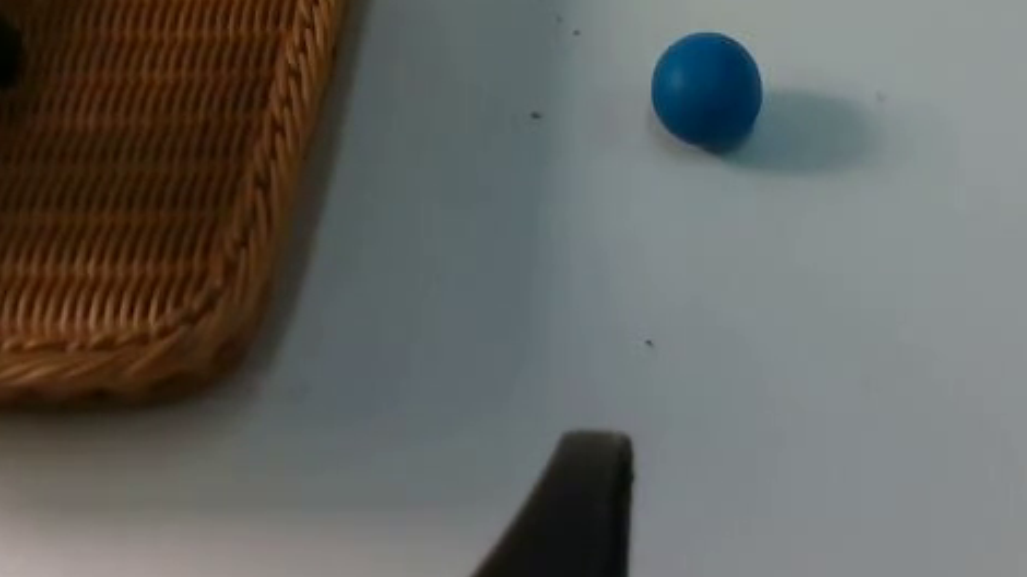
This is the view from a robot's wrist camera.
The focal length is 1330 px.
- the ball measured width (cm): 4.0
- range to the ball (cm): 46.4
